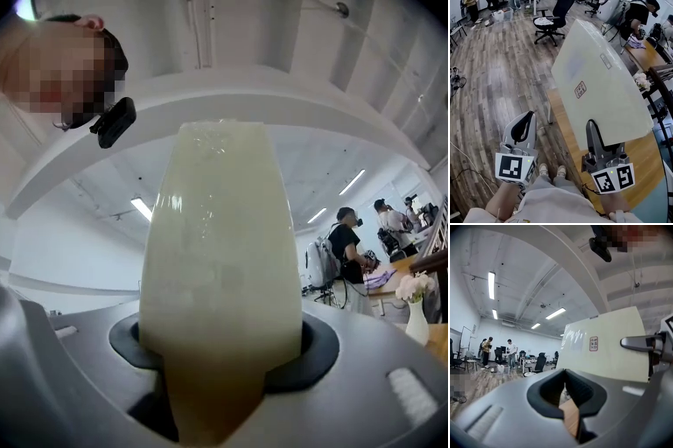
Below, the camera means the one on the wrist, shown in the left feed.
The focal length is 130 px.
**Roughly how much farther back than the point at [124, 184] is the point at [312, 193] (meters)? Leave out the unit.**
2.38

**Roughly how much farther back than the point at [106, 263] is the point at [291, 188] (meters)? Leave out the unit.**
1.62

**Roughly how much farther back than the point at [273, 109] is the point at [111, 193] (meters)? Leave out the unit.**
1.78

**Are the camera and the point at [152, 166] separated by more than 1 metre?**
yep

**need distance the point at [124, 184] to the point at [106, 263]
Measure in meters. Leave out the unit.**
2.08

